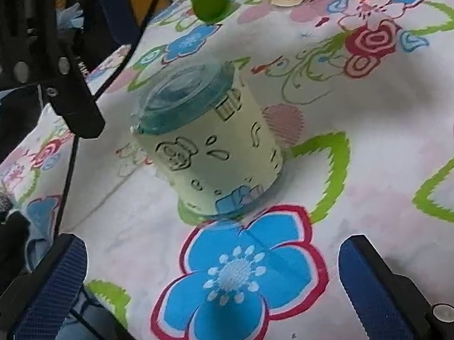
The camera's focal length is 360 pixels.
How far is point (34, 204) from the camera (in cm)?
32.7
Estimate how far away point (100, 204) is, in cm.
27.3
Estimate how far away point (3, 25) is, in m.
0.098
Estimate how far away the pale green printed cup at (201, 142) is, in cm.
18.0
